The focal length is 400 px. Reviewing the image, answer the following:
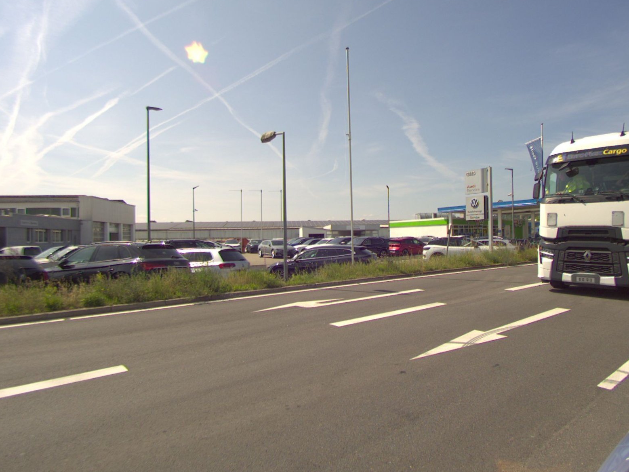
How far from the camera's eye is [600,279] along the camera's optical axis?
9.11m

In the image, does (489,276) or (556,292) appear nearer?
(556,292)

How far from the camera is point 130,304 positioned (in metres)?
7.89

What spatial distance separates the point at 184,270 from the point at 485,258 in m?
12.8

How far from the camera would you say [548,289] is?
10.1 meters

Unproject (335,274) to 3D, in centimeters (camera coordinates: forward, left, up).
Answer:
(1192, -65, -109)

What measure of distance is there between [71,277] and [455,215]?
5758cm

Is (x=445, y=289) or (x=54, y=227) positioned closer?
(x=445, y=289)

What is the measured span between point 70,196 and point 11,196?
6.72 metres

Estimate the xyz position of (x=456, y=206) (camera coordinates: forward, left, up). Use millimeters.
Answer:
(56188, -20047, 3982)

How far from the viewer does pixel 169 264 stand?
9.62 metres

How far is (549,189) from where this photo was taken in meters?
10.2

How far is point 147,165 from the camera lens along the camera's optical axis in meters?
19.6

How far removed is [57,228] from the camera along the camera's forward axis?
43.6m

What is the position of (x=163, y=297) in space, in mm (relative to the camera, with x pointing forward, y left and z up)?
(8425, 3141, -1229)

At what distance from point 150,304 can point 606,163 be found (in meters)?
11.4

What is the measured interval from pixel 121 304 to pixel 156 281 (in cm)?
98

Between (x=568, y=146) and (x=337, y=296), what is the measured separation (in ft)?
22.5

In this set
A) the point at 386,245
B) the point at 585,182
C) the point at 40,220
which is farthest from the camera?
the point at 40,220

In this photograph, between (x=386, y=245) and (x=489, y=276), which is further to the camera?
(x=386, y=245)

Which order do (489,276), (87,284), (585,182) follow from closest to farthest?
1. (87,284)
2. (585,182)
3. (489,276)

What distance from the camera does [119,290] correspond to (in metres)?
8.17

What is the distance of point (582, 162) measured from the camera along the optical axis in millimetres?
9842
